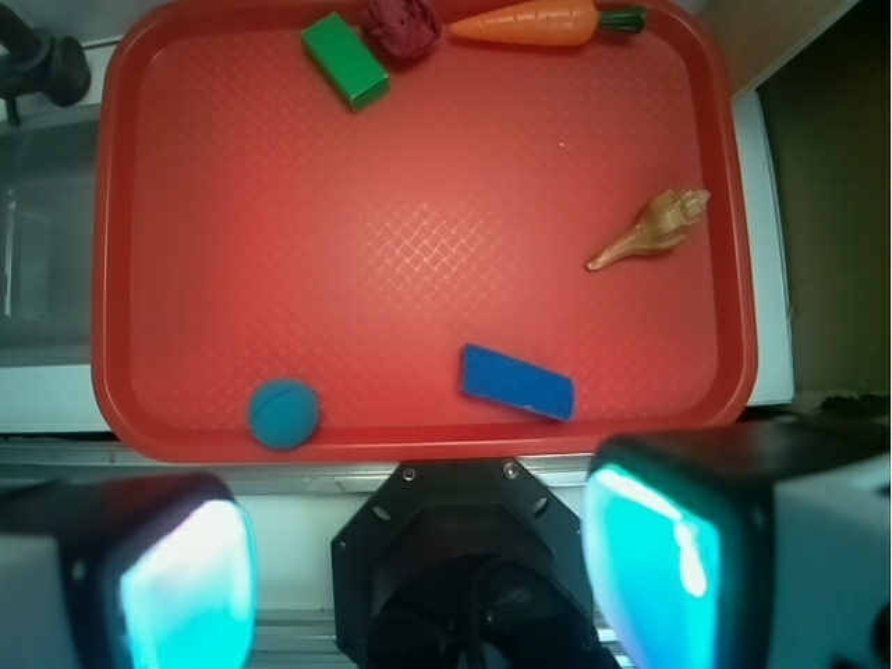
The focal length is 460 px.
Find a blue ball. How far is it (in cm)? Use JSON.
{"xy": [285, 411], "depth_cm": 27.1}
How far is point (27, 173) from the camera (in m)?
0.305
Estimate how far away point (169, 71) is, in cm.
30.7
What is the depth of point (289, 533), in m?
0.289
